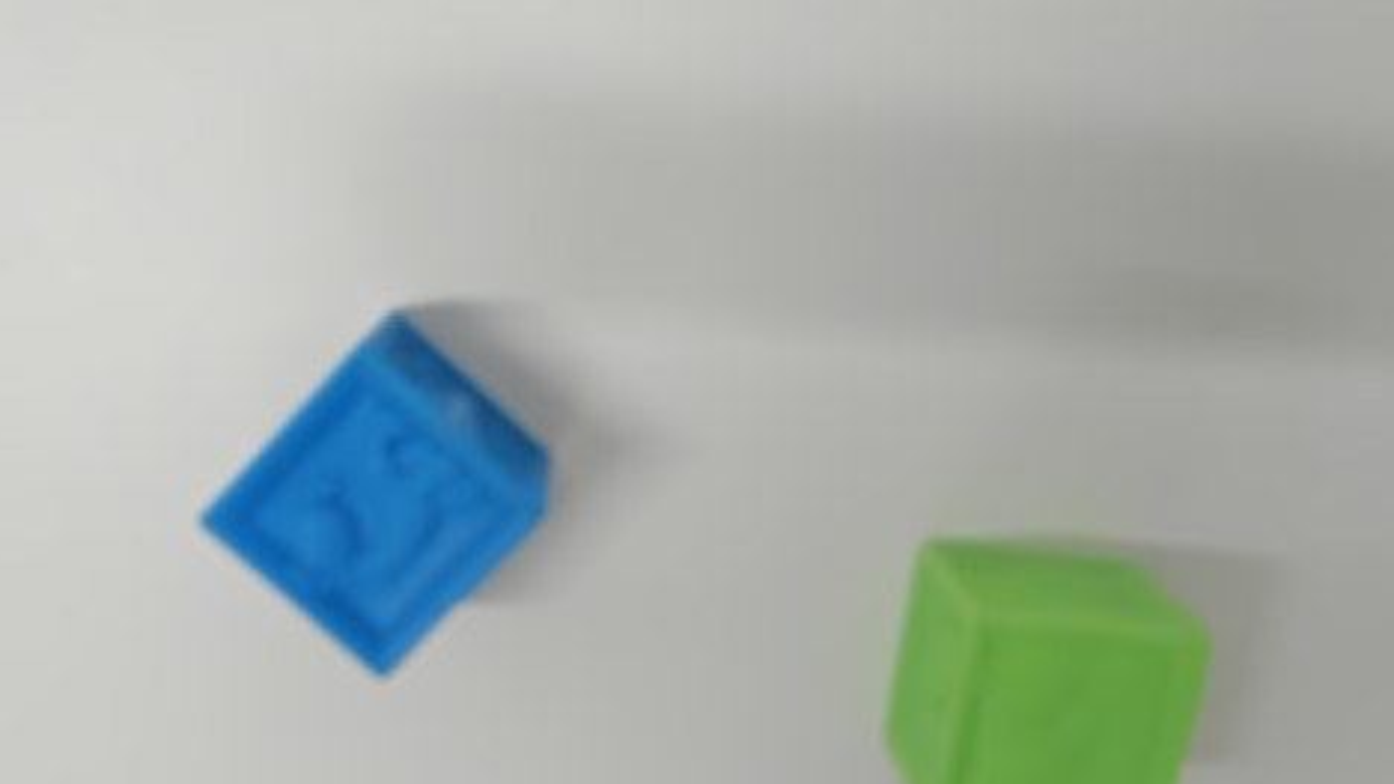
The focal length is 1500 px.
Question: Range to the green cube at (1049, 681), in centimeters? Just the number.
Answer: 33.7

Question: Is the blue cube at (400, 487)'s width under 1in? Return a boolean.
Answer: False

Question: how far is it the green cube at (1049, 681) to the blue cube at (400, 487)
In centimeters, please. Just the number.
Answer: 15.0

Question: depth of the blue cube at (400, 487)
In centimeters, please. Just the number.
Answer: 32.8

